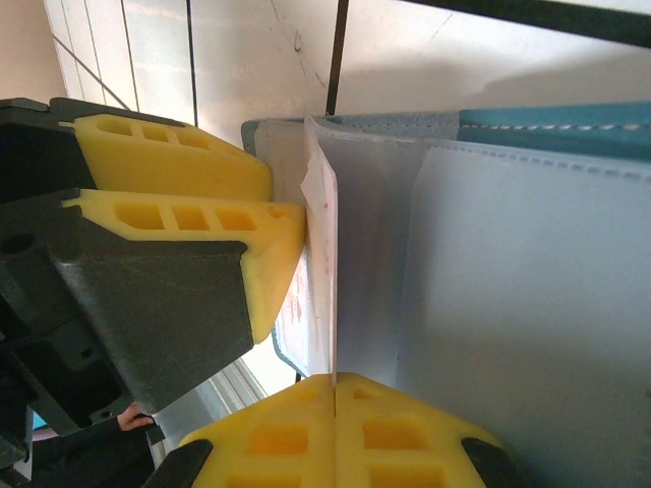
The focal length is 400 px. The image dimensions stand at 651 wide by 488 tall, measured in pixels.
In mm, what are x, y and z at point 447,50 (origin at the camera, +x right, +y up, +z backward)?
(25, 40, -81)

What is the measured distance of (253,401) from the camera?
24.6cm

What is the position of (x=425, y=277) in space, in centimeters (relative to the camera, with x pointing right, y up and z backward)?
(2.2, -0.6, -8.8)

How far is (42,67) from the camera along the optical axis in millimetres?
518

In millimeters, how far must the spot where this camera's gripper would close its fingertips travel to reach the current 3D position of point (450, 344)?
29

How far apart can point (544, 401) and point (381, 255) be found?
0.046 metres

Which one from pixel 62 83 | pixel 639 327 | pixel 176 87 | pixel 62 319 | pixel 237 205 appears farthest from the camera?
pixel 62 83

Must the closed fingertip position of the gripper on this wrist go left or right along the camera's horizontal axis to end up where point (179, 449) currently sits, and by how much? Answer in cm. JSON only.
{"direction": "left", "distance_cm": 2.5}

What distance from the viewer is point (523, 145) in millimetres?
72

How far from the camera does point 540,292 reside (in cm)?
6.6

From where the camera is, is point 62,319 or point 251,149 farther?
point 251,149

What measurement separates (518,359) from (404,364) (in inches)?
1.42

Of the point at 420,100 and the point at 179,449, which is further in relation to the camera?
the point at 420,100

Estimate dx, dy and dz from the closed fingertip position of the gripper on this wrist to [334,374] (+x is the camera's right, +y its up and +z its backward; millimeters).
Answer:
(0, 8, 8)

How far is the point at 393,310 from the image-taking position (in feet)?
0.337

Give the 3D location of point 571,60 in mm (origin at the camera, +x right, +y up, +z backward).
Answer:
(40, 30, -64)

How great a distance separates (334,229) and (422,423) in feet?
0.139

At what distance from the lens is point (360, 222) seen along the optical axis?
99 millimetres

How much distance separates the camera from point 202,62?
0.562ft

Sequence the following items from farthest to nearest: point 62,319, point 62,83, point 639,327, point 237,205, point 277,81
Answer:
point 62,83
point 277,81
point 237,205
point 62,319
point 639,327

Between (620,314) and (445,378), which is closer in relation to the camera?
(620,314)

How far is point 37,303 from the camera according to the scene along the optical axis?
77 mm

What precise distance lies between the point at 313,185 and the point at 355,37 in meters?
0.038

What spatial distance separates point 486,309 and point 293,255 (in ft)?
0.196

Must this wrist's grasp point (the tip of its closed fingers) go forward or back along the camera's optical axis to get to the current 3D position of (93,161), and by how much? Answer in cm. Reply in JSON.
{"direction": "forward", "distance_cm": 2.0}

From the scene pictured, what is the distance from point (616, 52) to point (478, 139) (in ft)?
0.080

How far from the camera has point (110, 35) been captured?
10.71 inches
